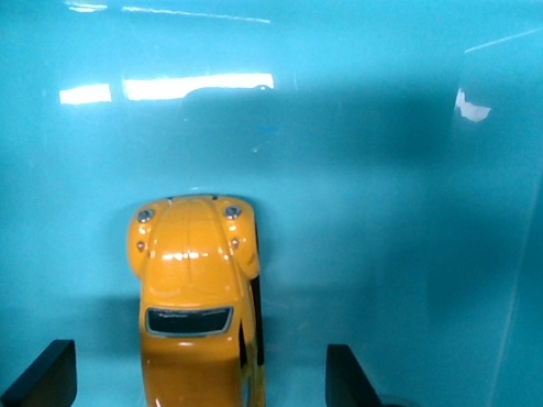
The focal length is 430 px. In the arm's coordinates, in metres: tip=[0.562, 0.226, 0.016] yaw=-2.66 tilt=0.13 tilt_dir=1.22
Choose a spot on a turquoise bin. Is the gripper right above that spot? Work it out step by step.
Turquoise bin: at (390, 135)
Going straight down, the gripper lands at: (202, 368)
Offset right in the image ≈ 0.071 m
Offset up in the image ≈ 0.086 m
Image right, in the arm's axes = (cos(yaw), sin(yaw)) = (cos(-2.66), sin(-2.66)) = (-0.886, -0.463)
Image up, in the arm's axes = (-sin(yaw), cos(yaw)) = (0.463, -0.886)
Move = offset right * image right + offset up * image up = 0.071 * (-0.886, -0.463) + 0.086 * (0.463, -0.886) = (-0.023, -0.109) m
Goal = tip + move = (0.562, 0.226) + (-0.023, -0.109) = (0.539, 0.117) m
Length of the move = sqrt((-0.023)^2 + (-0.109)^2) = 0.111 m
Lined up (within 0.02 m)? 0.111 >= 0.02, so no
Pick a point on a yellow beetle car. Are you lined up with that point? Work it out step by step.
Yellow beetle car: at (197, 323)
Going straight down, the gripper lands at: (202, 368)
Offset right in the image ≈ 0.000 m
Offset up in the image ≈ 0.025 m
Image right, in the arm's axes = (cos(yaw), sin(yaw)) = (cos(-2.66), sin(-2.66)) = (-0.886, -0.463)
Image up, in the arm's axes = (-sin(yaw), cos(yaw)) = (0.463, -0.886)
Move = offset right * image right + offset up * image up = 0.000 * (-0.886, -0.463) + 0.025 * (0.463, -0.886) = (0.012, -0.022) m
Goal = tip + move = (0.562, 0.226) + (0.012, -0.022) = (0.574, 0.204) m
Length of the move = sqrt(0.012^2 + (-0.022)^2) = 0.025 m
Lined up (within 0.02 m)? 0.025 >= 0.02, so no
